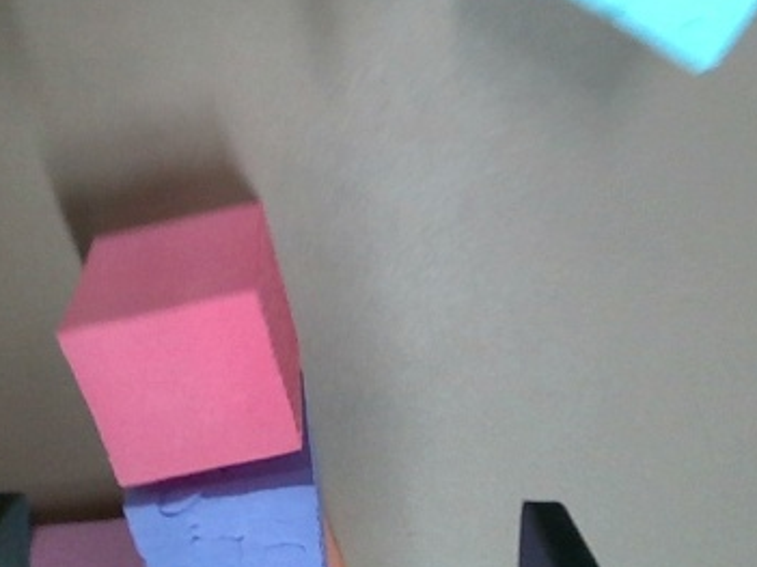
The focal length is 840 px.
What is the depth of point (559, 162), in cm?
28.5
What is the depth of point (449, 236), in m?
0.295
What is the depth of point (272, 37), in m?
0.260
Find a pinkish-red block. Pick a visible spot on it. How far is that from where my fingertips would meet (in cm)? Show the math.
Where the fingertips would meet: pixel (275, 543), depth ≈ 16.4 cm
Pinkish-red block: pixel (180, 337), depth ≈ 23.2 cm
Ahead = object depth - fingertip depth = 23.2 - 16.4 = 6.8 cm
Right of the fingertips ≈ -3.1 cm
Down from the fingertips ≈ -3.2 cm
Distance = sqrt(ahead^2 + right^2 + down^2) = sqrt(6.8^2 + (-3.1)^2 + (-3.2)^2) = 8.1 cm
